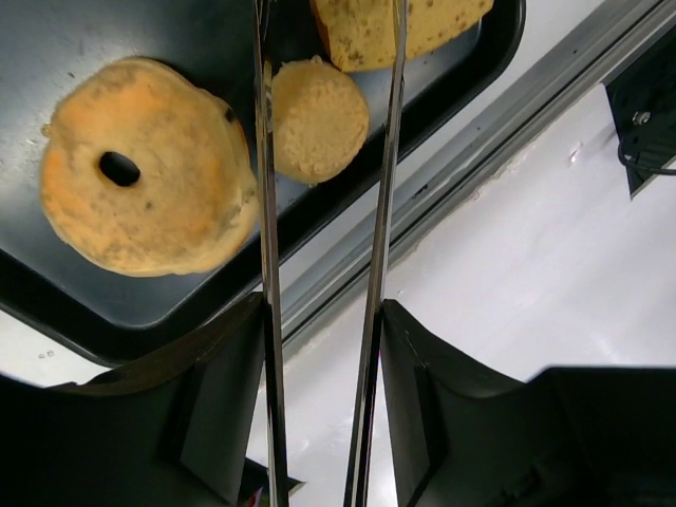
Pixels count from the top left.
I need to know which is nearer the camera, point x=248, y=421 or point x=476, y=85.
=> point x=248, y=421
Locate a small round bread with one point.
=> x=317, y=119
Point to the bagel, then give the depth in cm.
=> x=148, y=180, 20.3 cm
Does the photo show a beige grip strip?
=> No
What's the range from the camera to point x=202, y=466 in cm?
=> 8.4
